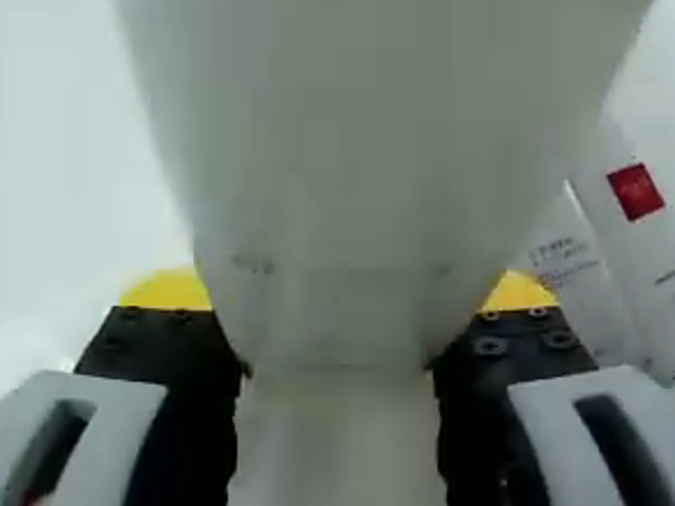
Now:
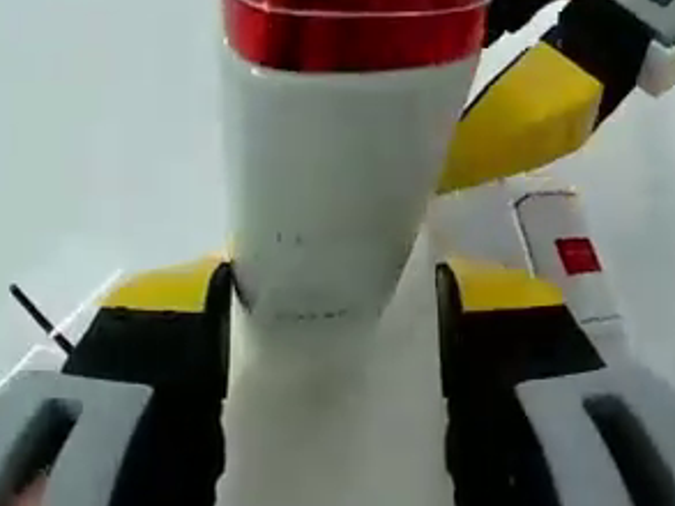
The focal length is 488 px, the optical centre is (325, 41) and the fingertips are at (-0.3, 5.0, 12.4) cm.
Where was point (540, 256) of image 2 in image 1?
[594, 204]
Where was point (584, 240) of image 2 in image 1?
[637, 167]
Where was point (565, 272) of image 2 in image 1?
[623, 213]
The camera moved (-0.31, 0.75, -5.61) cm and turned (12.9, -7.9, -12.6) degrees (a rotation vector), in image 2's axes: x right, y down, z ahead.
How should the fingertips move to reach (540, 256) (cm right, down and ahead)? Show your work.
Same point in image 1: (594, 204)
Lens distortion: large, but it has little effect on this depth
With the camera's turn undone = (594, 204) rotated by (-12.9, 7.9, 12.6) degrees = (667, 442)
Disparity in y = 442 − 256 = 186 px
Pixels from centre = 442 − 41 = 401 px
Depth = (focal length × move down − pixels from centre × move ahead) ÷ disparity = (488 × 0.75 − 401 × (-5.61)) ÷ 186 = (366 − (-2249.61)) ÷ 186 = 2615.61 ÷ 186 = 14.1 cm
Right of the camera ≈ 7.2 cm
Down from the camera ≈ 7.2 cm
Offset = (right, down, depth) − fingertips = (7.2, 7.2, 14.1) − (-0.3, 5.0, 12.4) = (7.5, 2.2, 1.7) cm
Is that point where the fingertips would close? no
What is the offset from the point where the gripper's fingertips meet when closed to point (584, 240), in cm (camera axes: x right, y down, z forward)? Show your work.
Same point in image 1: (637, 167)
Lens distortion: large, but it has little effect on this depth
With the camera's turn undone = (637, 167) rotated by (-12.9, 7.9, 12.6) degrees = (728, 408)
Disparity in y = 408 − 240 = 168 px
Pixels from centre = 408 − 41 = 367 px
Depth = (focal length × move down − pixels from centre × move ahead) ÷ disparity = (488 × 0.75 − 367 × (-5.61)) ÷ 168 = (366 − (-2058.87)) ÷ 168 = 2424.87 ÷ 168 = 14.4 cm
Right of the camera ≈ 9.1 cm
Down from the camera ≈ 7.1 cm
Offset = (right, down, depth) − fingertips = (9.1, 7.1, 14.4) − (-0.3, 5.0, 12.4) = (9.4, 2.1, 2.0) cm
Is that point where the fingertips would close? no
